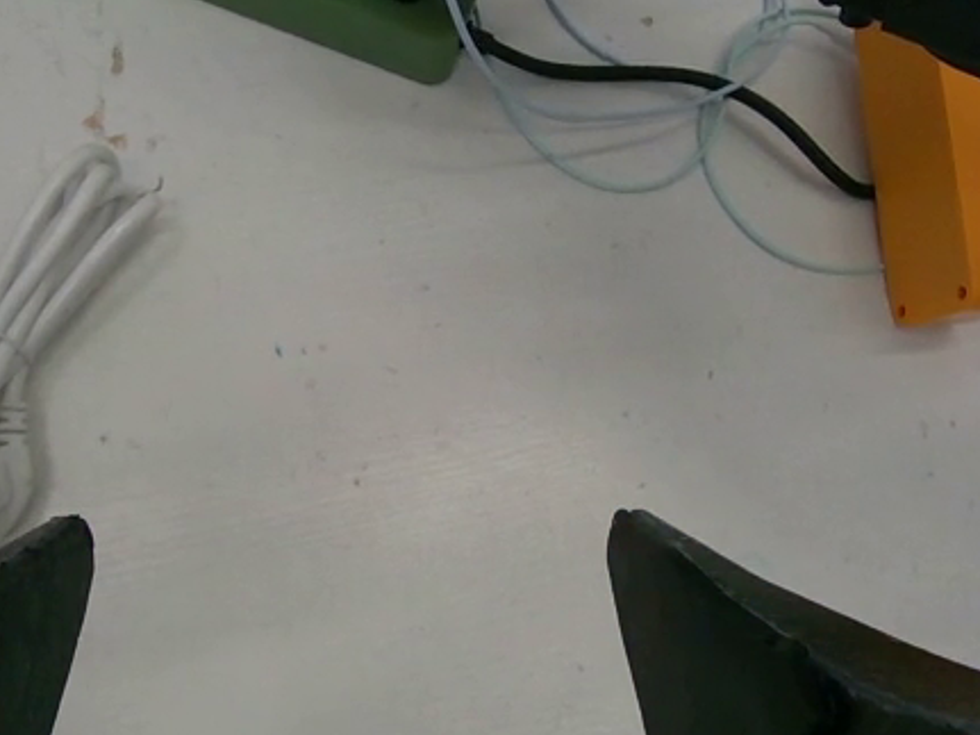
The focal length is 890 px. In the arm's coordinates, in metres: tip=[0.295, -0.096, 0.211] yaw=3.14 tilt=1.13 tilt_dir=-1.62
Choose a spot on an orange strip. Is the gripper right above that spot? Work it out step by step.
Orange strip: at (953, 169)
Spot straight below the gripper: (325, 591)
Offset right in the picture ≈ 0.258 m
Offset up in the picture ≈ 0.169 m
Picture right, in the arm's axes = (cos(yaw), sin(yaw)) = (cos(3.14), sin(3.14)) = (-1.000, 0.002)
Picture up, in the arm's axes = (-sin(yaw), cos(yaw)) = (-0.002, -1.000)
Move = offset right · picture right + offset up · picture up = 0.258 · (-1.000, 0.002) + 0.169 · (-0.002, -1.000) = (-0.258, -0.168) m
New position = tip + move = (0.295, -0.096) + (-0.258, -0.168) = (0.037, -0.264) m
Distance to move = √((-0.258)² + (-0.168)²) = 0.308 m
Lined up (within 0.02 m)? 0.308 ≥ 0.02, so no
